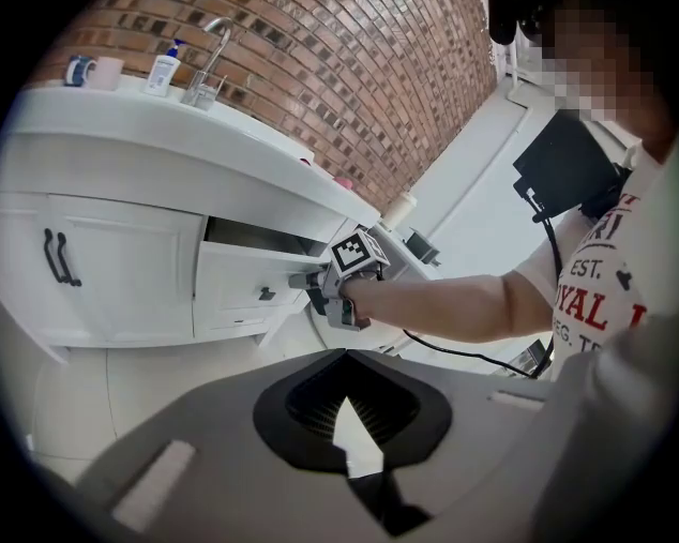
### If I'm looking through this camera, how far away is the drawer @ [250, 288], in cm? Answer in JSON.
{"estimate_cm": 38.3}

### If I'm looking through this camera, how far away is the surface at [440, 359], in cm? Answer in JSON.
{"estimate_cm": 101.0}

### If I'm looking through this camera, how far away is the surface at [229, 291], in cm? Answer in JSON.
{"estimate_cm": 34.9}

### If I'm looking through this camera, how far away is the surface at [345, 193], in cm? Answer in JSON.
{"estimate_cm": 30.7}

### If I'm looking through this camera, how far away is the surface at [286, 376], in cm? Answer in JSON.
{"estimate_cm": 7.0}

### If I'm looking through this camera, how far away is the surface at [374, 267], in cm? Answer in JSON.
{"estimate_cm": 26.4}

